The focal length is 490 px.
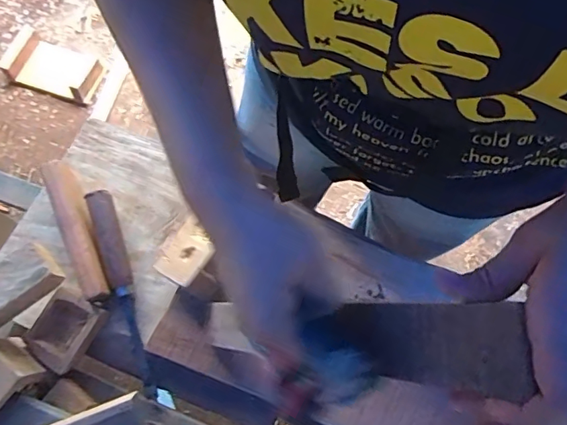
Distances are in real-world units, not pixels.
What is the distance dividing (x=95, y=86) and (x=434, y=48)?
57.01 inches

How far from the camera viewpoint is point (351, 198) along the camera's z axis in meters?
1.325

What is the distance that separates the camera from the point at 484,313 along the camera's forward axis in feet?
0.828

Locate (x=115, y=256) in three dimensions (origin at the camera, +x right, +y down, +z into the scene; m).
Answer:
(-0.207, 0.054, 0.601)

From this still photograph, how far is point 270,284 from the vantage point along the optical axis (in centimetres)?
28.6

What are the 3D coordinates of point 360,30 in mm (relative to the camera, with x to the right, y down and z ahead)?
(29, -68, 183)

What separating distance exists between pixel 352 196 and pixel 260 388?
0.809 meters

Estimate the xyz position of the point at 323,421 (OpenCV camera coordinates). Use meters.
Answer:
(0.047, 0.249, 0.579)

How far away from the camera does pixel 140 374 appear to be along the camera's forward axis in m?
0.578

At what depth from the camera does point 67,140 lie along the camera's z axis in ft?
4.686

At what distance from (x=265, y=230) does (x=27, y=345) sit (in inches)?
17.18

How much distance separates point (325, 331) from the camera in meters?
0.310

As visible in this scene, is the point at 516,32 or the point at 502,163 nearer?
the point at 516,32

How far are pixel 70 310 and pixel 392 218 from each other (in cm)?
40.9

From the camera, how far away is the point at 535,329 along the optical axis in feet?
0.746

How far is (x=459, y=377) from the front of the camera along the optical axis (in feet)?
0.869

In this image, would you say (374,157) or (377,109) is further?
(374,157)

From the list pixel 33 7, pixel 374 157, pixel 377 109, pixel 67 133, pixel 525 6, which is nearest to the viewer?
pixel 525 6

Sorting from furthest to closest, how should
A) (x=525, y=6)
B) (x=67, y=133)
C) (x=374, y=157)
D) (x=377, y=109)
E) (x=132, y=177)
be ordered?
(x=67, y=133)
(x=132, y=177)
(x=374, y=157)
(x=377, y=109)
(x=525, y=6)

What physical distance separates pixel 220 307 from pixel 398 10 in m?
0.435

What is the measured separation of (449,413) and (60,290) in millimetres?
479

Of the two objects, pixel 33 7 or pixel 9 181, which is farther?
pixel 33 7

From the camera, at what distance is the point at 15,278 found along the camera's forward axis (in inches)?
20.67
